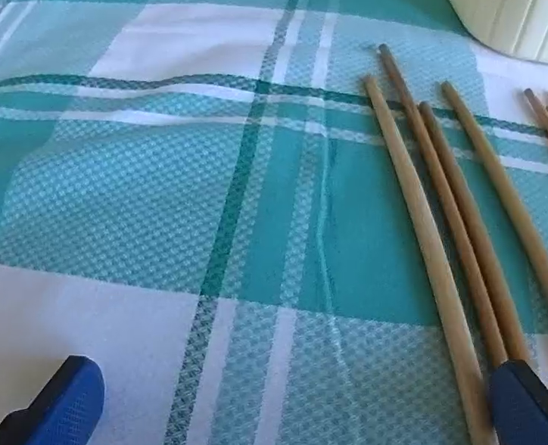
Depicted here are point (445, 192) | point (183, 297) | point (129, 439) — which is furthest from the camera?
point (445, 192)

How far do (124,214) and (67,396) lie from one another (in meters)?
0.067

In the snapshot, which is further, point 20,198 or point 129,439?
point 20,198

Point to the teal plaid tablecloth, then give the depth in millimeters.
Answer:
[147,184], 152 millimeters

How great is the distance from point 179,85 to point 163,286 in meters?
0.092

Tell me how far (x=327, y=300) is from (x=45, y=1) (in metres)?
0.247

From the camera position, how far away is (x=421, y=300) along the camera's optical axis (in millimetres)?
129

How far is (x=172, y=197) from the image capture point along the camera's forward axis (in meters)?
0.149

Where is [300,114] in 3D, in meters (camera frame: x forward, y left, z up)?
(0.174, -0.010, 0.041)

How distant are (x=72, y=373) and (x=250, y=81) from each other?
5.27 inches

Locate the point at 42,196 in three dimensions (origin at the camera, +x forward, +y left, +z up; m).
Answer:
(0.148, 0.080, 0.009)

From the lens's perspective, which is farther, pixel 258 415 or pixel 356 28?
pixel 356 28

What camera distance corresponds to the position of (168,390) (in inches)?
4.39

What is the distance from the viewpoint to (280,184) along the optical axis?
0.502 ft

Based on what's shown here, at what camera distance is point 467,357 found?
11.6 cm

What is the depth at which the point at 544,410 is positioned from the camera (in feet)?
0.261

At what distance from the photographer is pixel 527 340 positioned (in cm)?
12.0

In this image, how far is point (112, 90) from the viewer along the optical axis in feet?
0.604
